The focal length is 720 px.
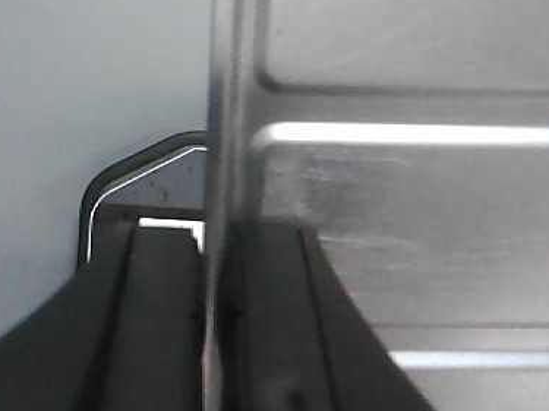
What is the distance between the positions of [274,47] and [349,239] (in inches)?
1.70

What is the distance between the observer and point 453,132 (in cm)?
14.5

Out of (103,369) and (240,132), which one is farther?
(240,132)

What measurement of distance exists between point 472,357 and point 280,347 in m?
0.09

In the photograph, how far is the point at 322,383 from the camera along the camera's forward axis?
0.08 metres

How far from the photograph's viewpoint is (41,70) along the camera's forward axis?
0.93m

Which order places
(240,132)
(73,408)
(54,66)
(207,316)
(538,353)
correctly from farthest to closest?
(54,66) → (538,353) → (240,132) → (207,316) → (73,408)

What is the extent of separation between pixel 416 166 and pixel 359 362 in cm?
6.5

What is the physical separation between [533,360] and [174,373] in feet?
0.34

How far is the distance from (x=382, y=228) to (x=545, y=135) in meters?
0.04

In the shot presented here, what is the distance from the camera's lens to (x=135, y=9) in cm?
86.5

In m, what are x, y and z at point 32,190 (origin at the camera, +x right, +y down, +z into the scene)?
(-0.323, -0.018, 0.950)

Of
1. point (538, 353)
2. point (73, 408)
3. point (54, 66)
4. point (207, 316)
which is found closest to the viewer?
point (73, 408)

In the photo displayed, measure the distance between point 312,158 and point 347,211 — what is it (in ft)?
0.05

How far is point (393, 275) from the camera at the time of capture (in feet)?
0.52

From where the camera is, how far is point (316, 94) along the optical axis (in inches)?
5.44

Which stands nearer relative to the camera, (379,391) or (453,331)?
(379,391)

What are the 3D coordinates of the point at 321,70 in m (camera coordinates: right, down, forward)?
(0.009, -0.026, 0.137)

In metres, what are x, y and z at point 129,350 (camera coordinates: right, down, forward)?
(-0.018, 0.018, 0.091)

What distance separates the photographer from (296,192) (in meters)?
0.14

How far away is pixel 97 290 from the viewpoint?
0.10m

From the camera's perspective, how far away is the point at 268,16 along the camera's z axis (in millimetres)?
130

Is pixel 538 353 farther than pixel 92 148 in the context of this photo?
No
